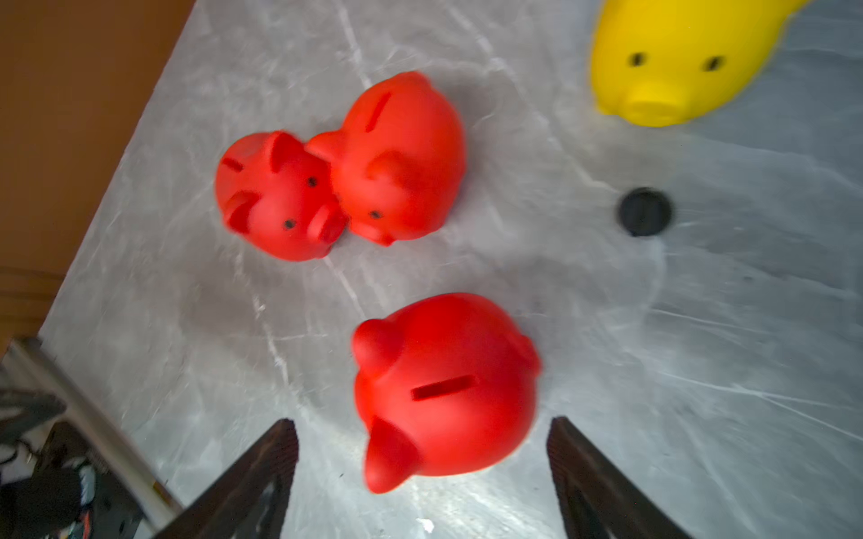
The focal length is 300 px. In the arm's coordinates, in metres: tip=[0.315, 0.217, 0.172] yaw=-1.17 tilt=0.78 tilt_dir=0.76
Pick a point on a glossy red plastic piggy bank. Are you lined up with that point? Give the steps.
Glossy red plastic piggy bank: at (442, 364)
Going straight down, the gripper lands at: (464, 404)
Error right in the image ≈ -0.011 m
Error up in the image ≈ 0.018 m
Image right, in the arm's axes = (cos(yaw), sin(yaw)) = (cos(-1.17), sin(-1.17)) = (0.390, -0.921)
Image up, in the arm's axes = (-sin(yaw), cos(yaw)) = (0.921, 0.390)
Move = error right · image right + error up · image up = -0.011 · (0.390, -0.921) + 0.018 · (0.921, 0.390) = (0.012, 0.017) m
New position = tip + move = (0.315, 0.217) + (0.012, 0.017) = (0.327, 0.234) m
Distance to move = √(0.012² + 0.017²) = 0.021 m
Lined up (within 0.02 m)? 0.021 ≥ 0.02, so no
